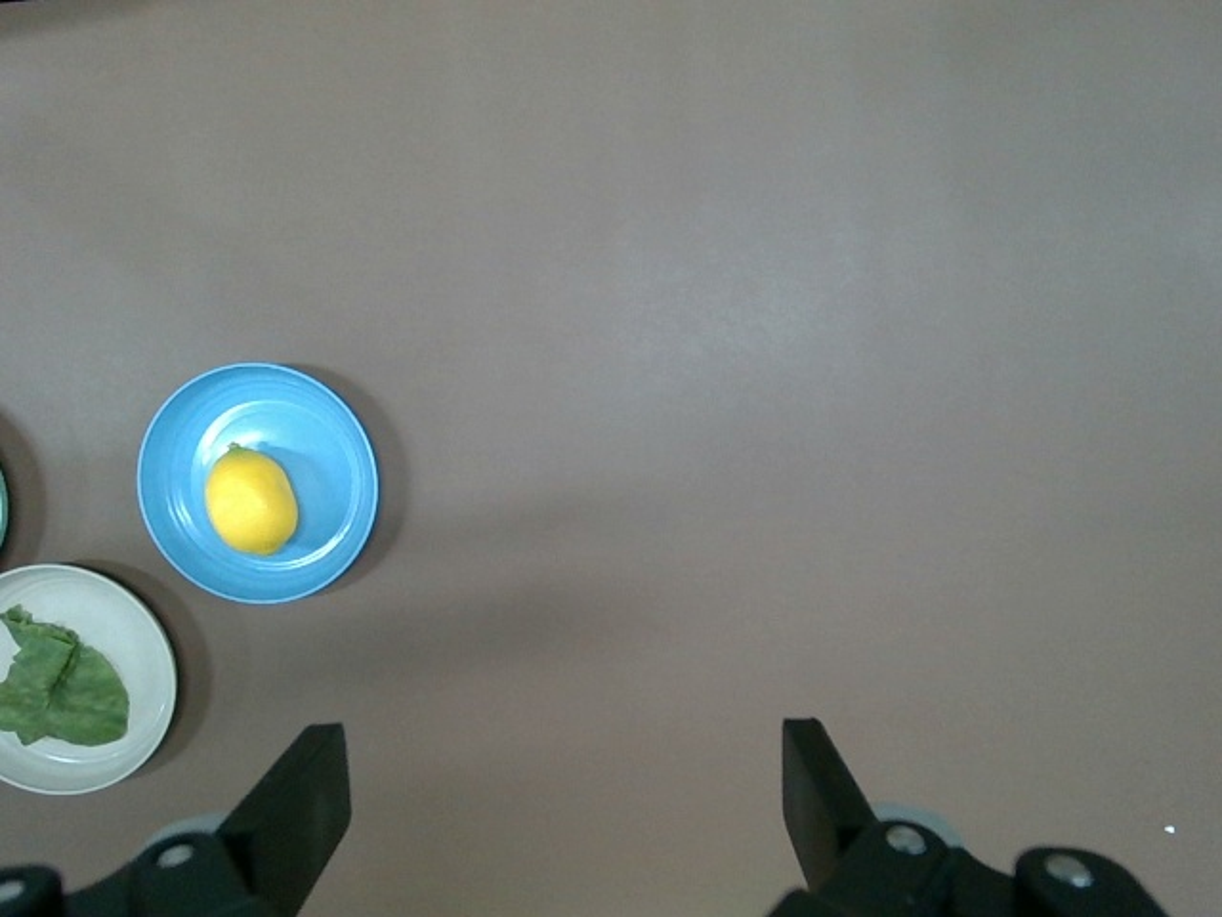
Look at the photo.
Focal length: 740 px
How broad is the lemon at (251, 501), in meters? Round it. 0.08 m
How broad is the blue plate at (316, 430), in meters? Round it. 0.20 m
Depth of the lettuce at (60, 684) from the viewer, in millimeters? 628 mm
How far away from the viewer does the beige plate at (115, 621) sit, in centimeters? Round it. 63 cm
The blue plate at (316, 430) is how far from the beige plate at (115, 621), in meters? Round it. 0.24 m
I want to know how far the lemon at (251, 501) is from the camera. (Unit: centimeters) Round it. 56 cm
